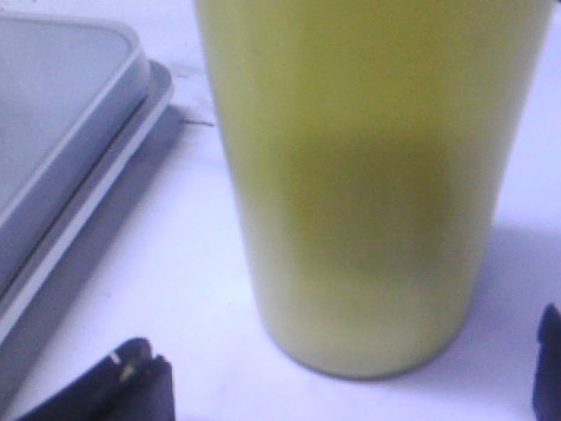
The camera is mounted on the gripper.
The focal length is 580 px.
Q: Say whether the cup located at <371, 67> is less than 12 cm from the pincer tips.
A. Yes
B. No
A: A.
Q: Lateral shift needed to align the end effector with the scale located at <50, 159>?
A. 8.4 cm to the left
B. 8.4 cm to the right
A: A.
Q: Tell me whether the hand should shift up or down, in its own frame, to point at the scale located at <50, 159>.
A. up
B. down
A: A.
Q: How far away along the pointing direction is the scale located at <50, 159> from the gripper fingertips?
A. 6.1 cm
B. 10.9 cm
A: A.
